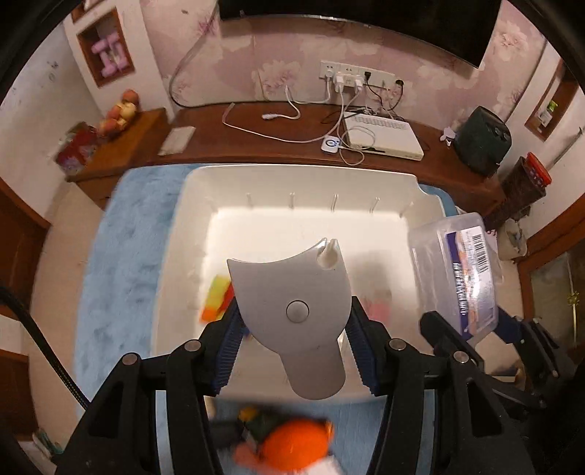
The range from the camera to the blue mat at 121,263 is 0.277 m.
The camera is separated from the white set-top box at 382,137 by 0.750 m.
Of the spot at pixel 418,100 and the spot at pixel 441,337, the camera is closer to the spot at pixel 441,337.
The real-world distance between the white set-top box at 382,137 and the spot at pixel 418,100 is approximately 0.362 m.
